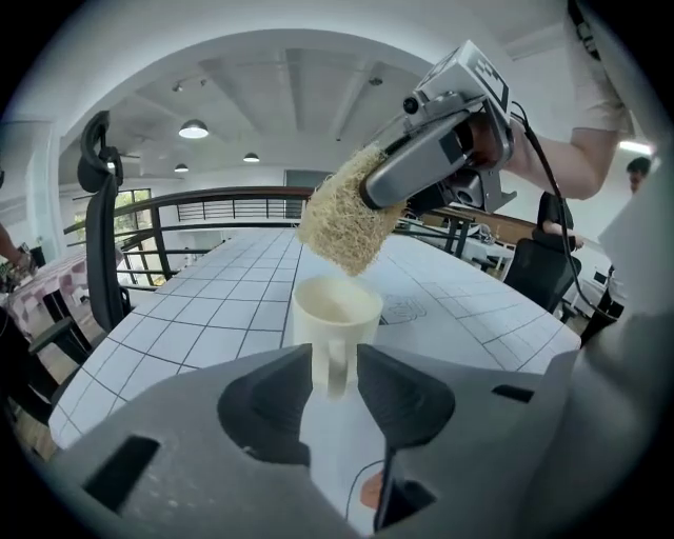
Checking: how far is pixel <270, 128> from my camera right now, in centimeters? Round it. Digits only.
441
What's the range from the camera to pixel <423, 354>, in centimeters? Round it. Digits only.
18
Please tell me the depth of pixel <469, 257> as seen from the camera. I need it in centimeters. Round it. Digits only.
139
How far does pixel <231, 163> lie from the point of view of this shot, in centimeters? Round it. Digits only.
496
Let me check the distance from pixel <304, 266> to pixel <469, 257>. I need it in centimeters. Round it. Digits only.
177
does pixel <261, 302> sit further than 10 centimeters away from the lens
Yes
